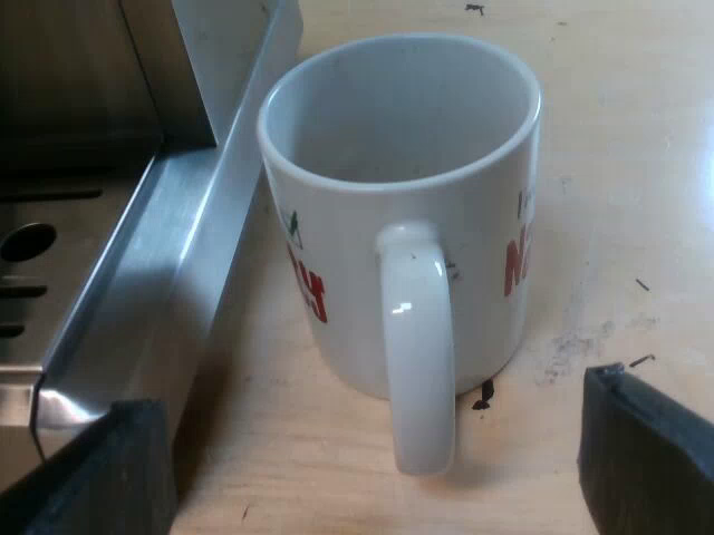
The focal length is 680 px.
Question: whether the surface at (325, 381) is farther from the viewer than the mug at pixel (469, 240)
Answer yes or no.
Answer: yes

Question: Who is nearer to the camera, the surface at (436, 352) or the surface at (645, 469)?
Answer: the surface at (645, 469)

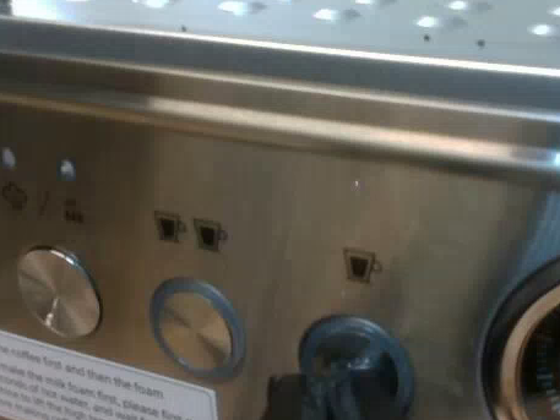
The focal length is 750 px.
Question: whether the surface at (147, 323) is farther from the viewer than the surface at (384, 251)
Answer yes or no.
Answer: yes

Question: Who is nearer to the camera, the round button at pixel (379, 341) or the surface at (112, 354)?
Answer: the round button at pixel (379, 341)

